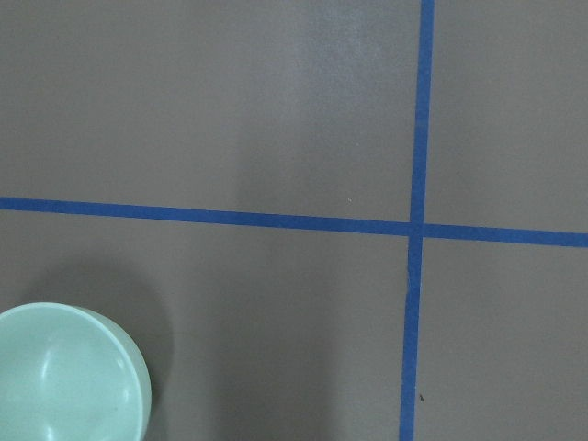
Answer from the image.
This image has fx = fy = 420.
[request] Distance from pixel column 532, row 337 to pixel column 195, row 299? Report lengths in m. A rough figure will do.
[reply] ~0.25 m
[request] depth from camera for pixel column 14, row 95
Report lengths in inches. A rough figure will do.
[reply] ~14 in
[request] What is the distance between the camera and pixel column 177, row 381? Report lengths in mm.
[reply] ~324 mm
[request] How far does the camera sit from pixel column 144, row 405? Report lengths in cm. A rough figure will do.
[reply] ~28 cm
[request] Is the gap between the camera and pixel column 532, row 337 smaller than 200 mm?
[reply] No
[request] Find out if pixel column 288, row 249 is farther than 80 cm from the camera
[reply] No
